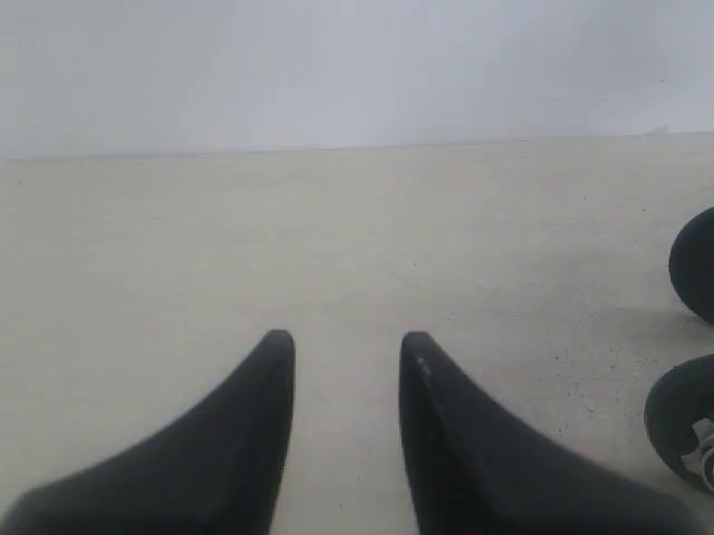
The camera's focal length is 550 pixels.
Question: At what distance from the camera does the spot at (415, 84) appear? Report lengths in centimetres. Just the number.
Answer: 65.8

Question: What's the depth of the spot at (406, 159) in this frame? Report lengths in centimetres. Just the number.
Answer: 65.9

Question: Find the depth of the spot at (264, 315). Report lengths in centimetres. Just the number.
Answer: 42.5

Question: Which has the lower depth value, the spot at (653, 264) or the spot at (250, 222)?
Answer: spot at (653, 264)

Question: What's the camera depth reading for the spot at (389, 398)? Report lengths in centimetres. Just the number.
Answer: 34.9

